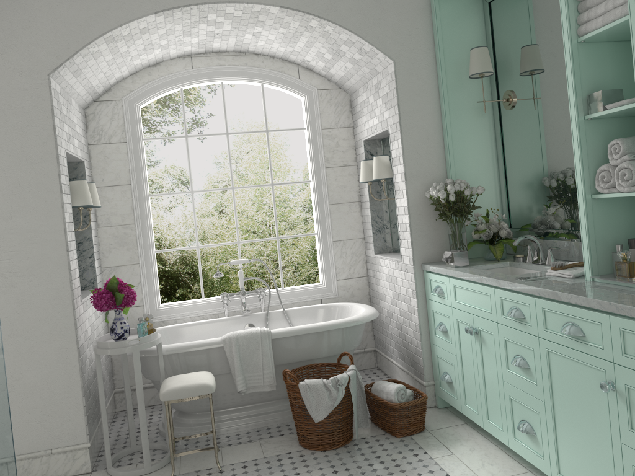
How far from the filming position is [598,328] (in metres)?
2.47

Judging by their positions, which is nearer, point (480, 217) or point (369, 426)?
point (369, 426)

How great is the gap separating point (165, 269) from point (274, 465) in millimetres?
6858

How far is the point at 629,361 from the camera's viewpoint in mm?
2301

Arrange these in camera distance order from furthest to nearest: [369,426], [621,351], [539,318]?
[369,426], [539,318], [621,351]

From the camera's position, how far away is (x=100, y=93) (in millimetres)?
4906

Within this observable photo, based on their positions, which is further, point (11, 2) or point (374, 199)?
point (374, 199)

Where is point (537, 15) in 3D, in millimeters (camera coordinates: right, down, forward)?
(1511, -1370, 3778)

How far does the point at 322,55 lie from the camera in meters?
4.90

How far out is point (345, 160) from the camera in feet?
17.9

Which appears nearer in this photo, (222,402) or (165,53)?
(222,402)

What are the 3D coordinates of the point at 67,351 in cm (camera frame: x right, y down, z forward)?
(-171, 94, 376)

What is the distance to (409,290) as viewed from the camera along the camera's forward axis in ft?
14.6

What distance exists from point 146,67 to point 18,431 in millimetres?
3148

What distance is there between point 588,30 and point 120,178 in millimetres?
3902

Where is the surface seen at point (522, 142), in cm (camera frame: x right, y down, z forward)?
(153, -54, 409)

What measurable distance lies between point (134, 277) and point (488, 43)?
3.65 metres

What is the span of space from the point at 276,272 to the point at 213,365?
6.29 meters

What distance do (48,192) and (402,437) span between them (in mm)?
2978

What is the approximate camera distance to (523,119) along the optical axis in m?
4.06

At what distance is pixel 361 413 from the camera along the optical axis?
4.00 meters

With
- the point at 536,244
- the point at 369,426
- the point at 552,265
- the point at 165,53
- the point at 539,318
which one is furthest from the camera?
the point at 165,53

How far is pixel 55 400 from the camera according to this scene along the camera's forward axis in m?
3.74
